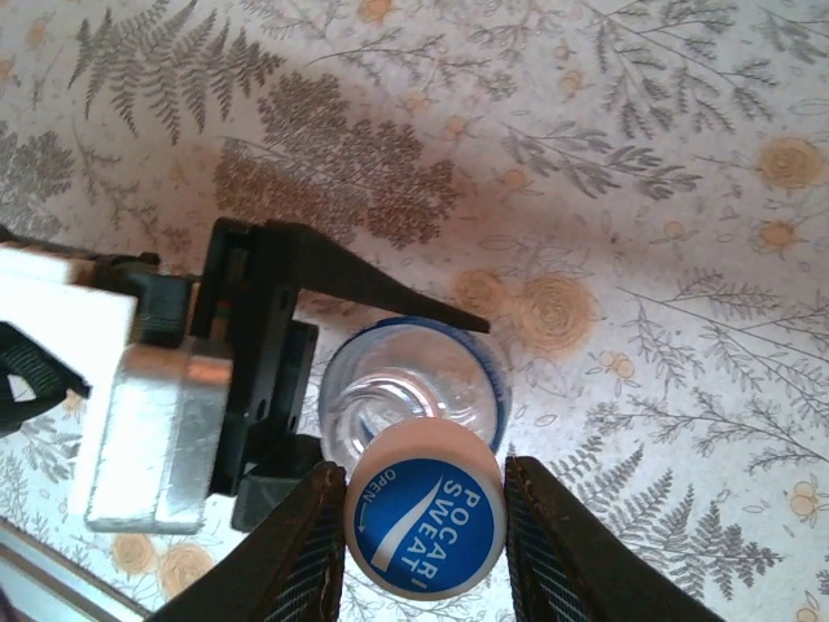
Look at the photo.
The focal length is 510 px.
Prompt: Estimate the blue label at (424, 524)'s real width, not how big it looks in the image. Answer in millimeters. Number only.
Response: 24

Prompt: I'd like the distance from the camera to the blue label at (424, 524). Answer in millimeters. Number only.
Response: 88

